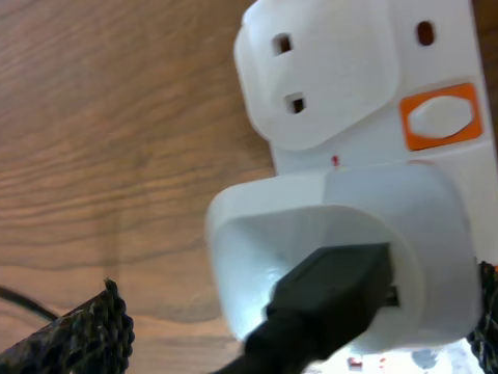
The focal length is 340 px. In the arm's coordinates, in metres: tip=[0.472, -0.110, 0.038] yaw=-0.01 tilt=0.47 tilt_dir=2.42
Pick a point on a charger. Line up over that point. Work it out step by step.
Charger: at (330, 294)
Going straight down, the gripper lands at: (281, 309)
Error right in the picture ≈ 0.023 m
Error up in the picture ≈ 0.023 m
Picture right, in the arm's axes = (cos(yaw), sin(yaw)) = (cos(-0.01), sin(-0.01)) = (1.000, -0.010)
Picture up, in the arm's axes = (-sin(yaw), cos(yaw)) = (0.010, 1.000)
Move = error right · picture right + error up · picture up = 0.023 · (1.000, -0.010) + 0.023 · (0.010, 1.000) = (0.023, 0.023) m
New position = tip + move = (0.472, -0.110) + (0.023, 0.023) = (0.495, -0.087) m
Distance to move = √(0.023² + 0.023²) = 0.033 m
Already lined up (within 0.02 m)? 0.033 ≥ 0.02, so no
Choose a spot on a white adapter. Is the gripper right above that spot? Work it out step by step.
White adapter: at (360, 68)
Going straight down, the gripper lands at: (281, 309)
Error right in the picture ≈ 0.017 m
Error up in the picture ≈ 0.067 m
Picture right, in the arm's axes = (cos(yaw), sin(yaw)) = (cos(-0.01), sin(-0.01)) = (1.000, -0.010)
Picture up, in the arm's axes = (-sin(yaw), cos(yaw)) = (0.010, 1.000)
Move = error right · picture right + error up · picture up = 0.017 · (1.000, -0.010) + 0.067 · (0.010, 1.000) = (0.018, 0.067) m
New position = tip + move = (0.472, -0.110) + (0.018, 0.067) = (0.490, -0.043) m
Distance to move = √(0.018² + 0.067²) = 0.069 m
Lined up (within 0.02 m)? 0.069 ≥ 0.02, so no
